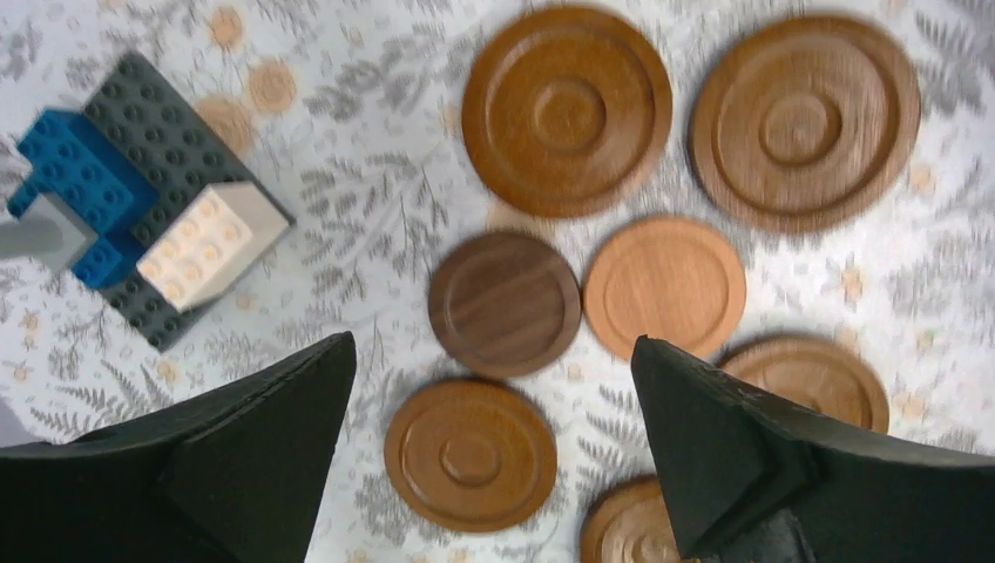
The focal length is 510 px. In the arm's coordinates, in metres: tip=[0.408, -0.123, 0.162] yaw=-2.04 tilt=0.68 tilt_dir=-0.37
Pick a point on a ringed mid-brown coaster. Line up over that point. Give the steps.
Ringed mid-brown coaster: pixel (568, 102)
Where the gripper would land: (515, 270)
Offset right in the picture ≈ 0.027 m
Offset up in the picture ≈ 0.091 m
Picture right, in the arm's axes = (cos(yaw), sin(yaw)) = (cos(-2.04), sin(-2.04)) = (-0.452, -0.892)
Picture up, in the arm's axes = (-sin(yaw), cos(yaw)) = (0.892, -0.452)
Move = offset right · picture right + offset up · picture up = 0.027 · (-0.452, -0.892) + 0.091 · (0.892, -0.452) = (0.069, -0.065) m
Target = tip + move = (0.408, -0.123) + (0.069, -0.065) = (0.477, -0.188) m
Distance to move = √(0.069² + (-0.065)²) = 0.095 m
Lined up before moving (within 0.02 m)? 0.095 ≥ 0.02, so no
